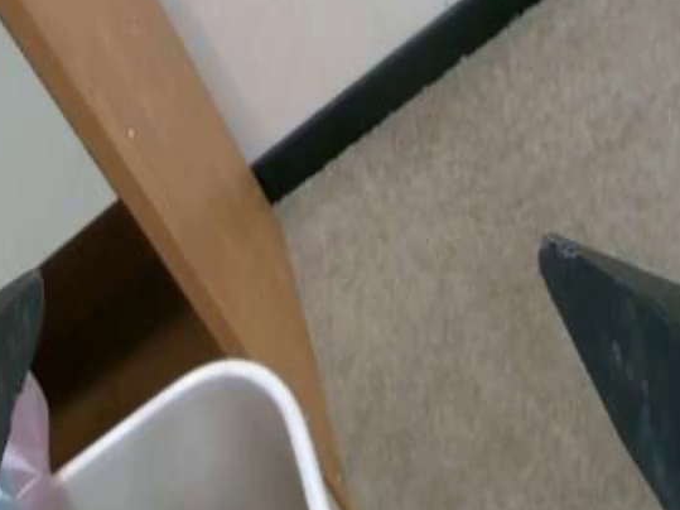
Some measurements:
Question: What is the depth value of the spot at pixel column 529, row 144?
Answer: 66.1 centimeters

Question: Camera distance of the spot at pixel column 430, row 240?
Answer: 64.6 centimeters

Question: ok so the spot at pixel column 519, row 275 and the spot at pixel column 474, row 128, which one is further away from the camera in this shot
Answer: the spot at pixel column 474, row 128

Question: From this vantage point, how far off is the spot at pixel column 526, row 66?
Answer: 72.7 centimeters

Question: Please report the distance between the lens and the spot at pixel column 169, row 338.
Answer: 61.7 centimeters

